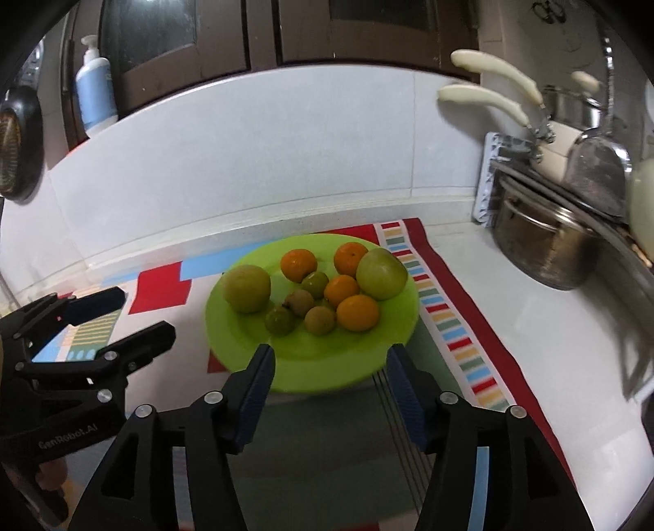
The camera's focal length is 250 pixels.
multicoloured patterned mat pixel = 458,327
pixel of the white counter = 531,327
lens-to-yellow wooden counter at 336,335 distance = Not in the image.
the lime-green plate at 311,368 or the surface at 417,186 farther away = The surface at 417,186.
